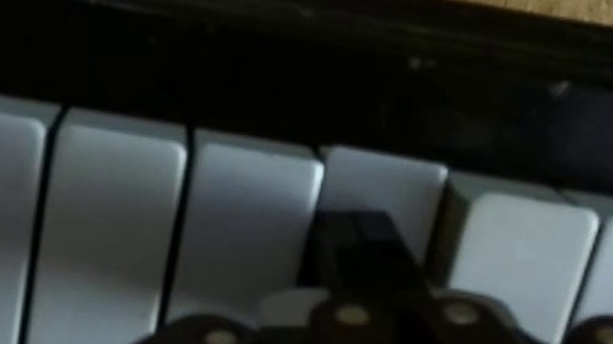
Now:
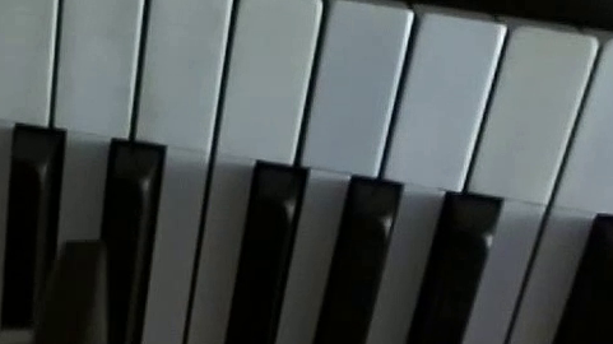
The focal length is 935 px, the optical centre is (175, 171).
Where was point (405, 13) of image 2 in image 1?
[310, 164]
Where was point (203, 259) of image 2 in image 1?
out of view
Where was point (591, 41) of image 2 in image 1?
[586, 214]
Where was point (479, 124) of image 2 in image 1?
hidden
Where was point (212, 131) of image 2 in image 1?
[16, 343]
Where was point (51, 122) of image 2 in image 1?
out of view
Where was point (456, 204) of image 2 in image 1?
out of view
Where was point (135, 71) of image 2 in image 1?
out of view
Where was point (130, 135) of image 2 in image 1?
out of view
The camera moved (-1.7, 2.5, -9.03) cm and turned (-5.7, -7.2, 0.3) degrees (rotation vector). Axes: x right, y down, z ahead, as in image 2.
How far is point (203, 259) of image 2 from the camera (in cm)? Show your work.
In image 1: out of view, so can't triangulate
Depth ≈ 27.6 cm
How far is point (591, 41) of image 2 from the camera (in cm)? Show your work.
In image 1: (586, 214)
Lens distortion: small
With the camera's turn undone = (586, 214) rotated by (5.7, 7.2, -0.3) degrees = (736, 118)
Parallax in x = 736 - 591 = 145 px
Pixels from centre = 736 - 175 = 561 px
Depth = (focal length · move right - pixels from centre · move ahead) / parallax = (935 · (-1.7) - 561 · (-9.03)) / 145 = (-1589.5 - (-5065.83)) / 145 = 3476.33 / 145 = 24.0 cm
